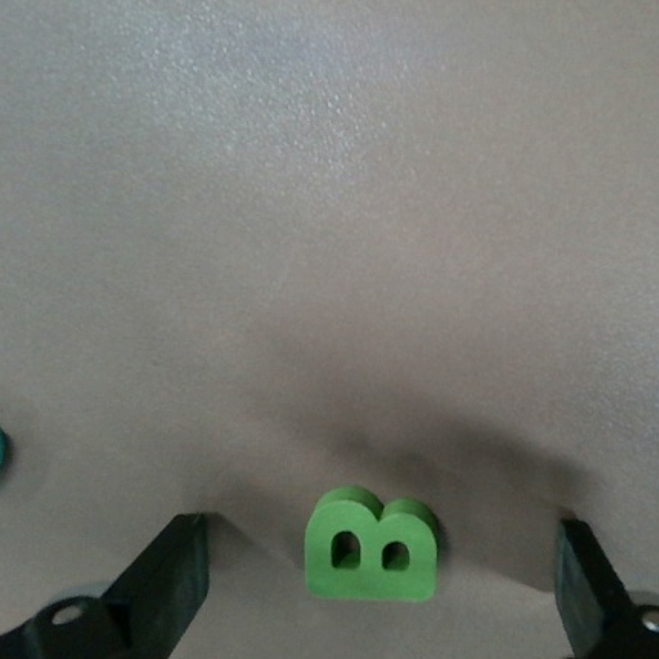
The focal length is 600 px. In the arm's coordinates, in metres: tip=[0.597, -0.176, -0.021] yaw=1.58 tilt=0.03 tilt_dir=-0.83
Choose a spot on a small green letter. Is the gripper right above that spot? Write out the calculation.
Small green letter: at (373, 550)
Where the gripper would land: (382, 548)
Gap right in the image ≈ 0.000 m
Gap up in the image ≈ 0.012 m
Image right, in the arm's axes = (cos(yaw), sin(yaw)) = (cos(1.58), sin(1.58)) = (-0.009, 1.000)
Image up, in the arm's axes = (-sin(yaw), cos(yaw)) = (-1.000, -0.009)
Move = gap right × image right + gap up × image up = 0.000 × (-0.009, 1.000) + 0.012 × (-1.000, -0.009) = (-0.012, 0.000) m
Goal = tip + move = (0.597, -0.176) + (-0.012, 0.000) = (0.585, -0.176) m
Distance to move = √((-0.012)² + 0.000²) = 0.012 m
Lined up (within 0.02 m)? 0.012 < 0.02, so yes
